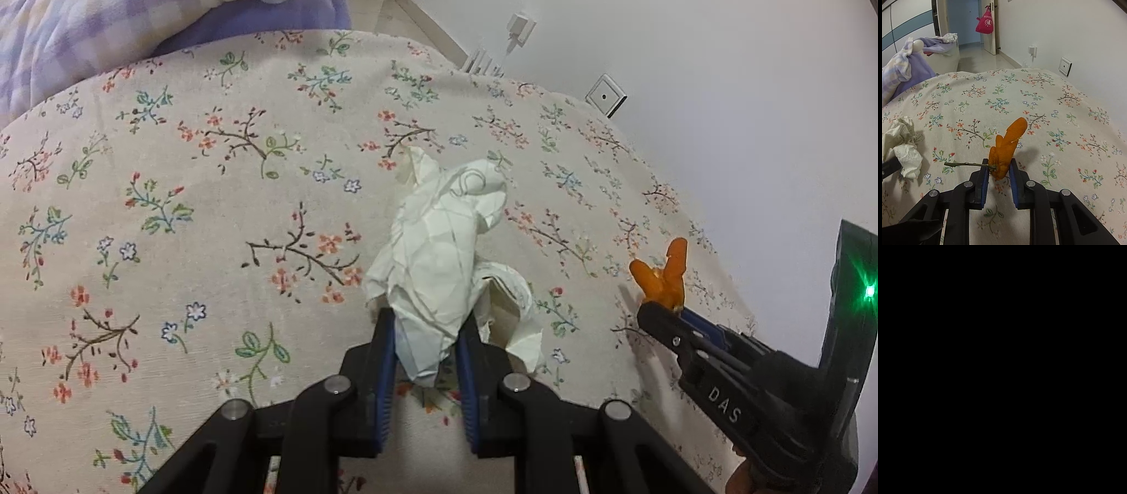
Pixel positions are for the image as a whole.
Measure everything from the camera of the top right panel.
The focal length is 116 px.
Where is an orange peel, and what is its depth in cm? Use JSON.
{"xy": [1008, 147], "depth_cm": 11.1}
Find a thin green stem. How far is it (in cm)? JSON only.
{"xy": [964, 164], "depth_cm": 12.6}
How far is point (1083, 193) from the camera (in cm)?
10.8
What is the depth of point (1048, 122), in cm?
18.6
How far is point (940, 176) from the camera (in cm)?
12.9
